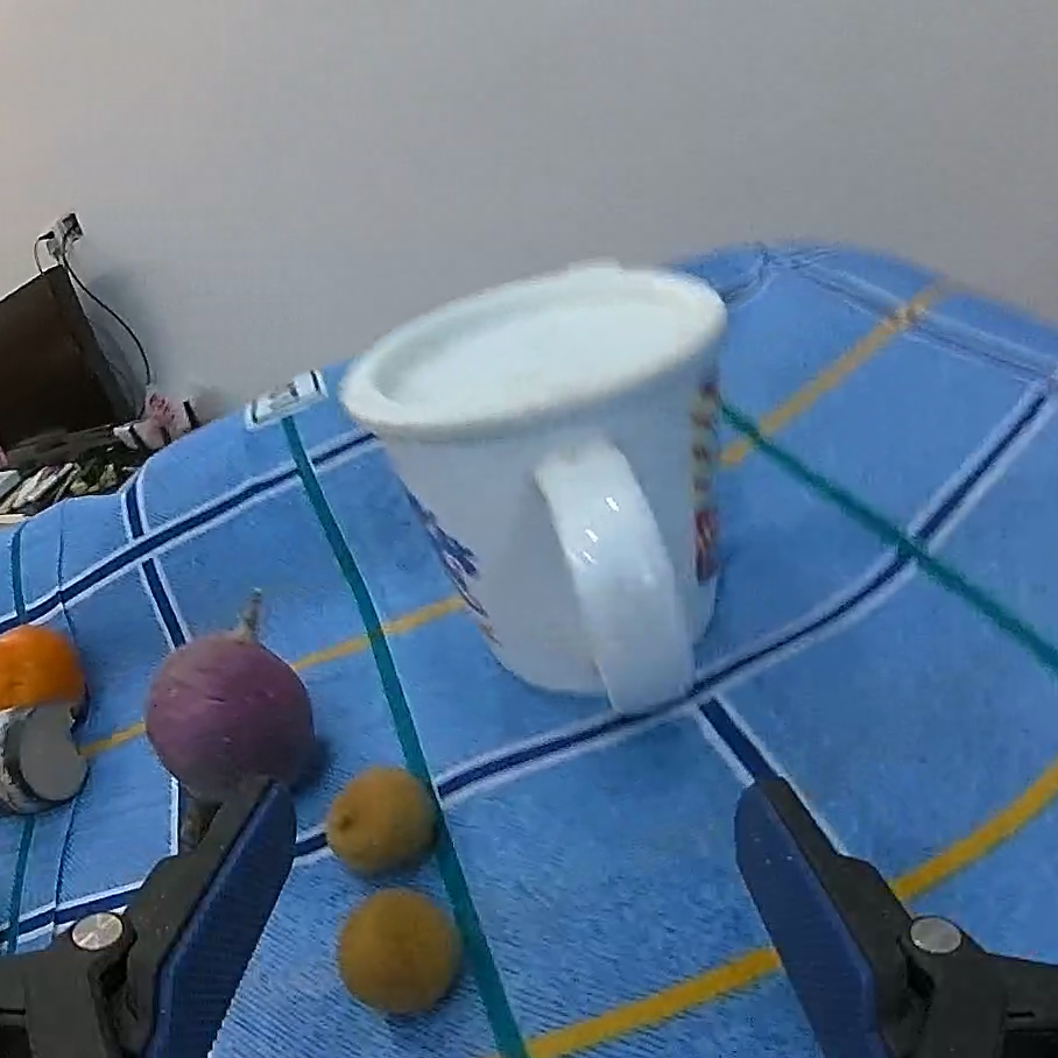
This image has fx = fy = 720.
Q: If a depth image from this camera shows near things brighter, would the dark monitor appear brighter than the similar round yellow-brown fruit near x=396, y=953?
1. yes
2. no
A: 2
Q: If someone denied that the dark monitor is nearer the camera than the similar round yellow-brown fruit near x=396, y=953, would they be wrong or right?
1. right
2. wrong
A: 1
Q: If a horizontal line swept up the image from its bottom edge, which would it touch first, the similar round yellow-brown fruit near x=396, y=953 or the dark monitor?
1. the similar round yellow-brown fruit
2. the dark monitor
A: 1
Q: If the photo is cropped starting at the upper edge, would the similar round yellow-brown fruit near x=396, y=953 be removed before the dark monitor?
1. yes
2. no
A: 2
Q: Pick true or false: the similar round yellow-brown fruit near x=396, y=953 would be the shorter one if set beside the white mug.
1. true
2. false
A: 1
Q: If the wrist turned the camera toward the dark monitor, would it be turning left or right?
1. right
2. left
A: 2
